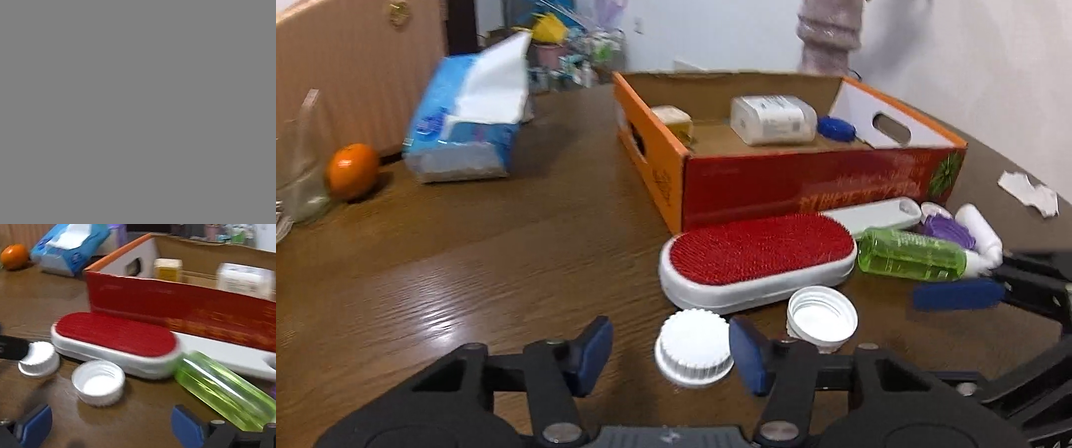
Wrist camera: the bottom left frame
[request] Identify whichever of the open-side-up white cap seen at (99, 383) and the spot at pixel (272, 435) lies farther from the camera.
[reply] The open-side-up white cap seen at (99, 383)
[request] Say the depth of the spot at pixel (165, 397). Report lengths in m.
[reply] 0.207 metres
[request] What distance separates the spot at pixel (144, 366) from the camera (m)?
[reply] 0.213 metres
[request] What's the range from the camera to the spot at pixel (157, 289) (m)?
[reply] 0.236 metres
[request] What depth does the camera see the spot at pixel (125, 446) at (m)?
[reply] 0.167 metres
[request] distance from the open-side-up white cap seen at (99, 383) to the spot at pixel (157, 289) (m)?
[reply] 0.101 metres
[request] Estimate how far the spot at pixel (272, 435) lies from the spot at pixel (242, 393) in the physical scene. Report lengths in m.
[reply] 0.098 metres
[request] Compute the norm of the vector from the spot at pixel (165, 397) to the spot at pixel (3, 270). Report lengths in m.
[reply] 0.506 metres
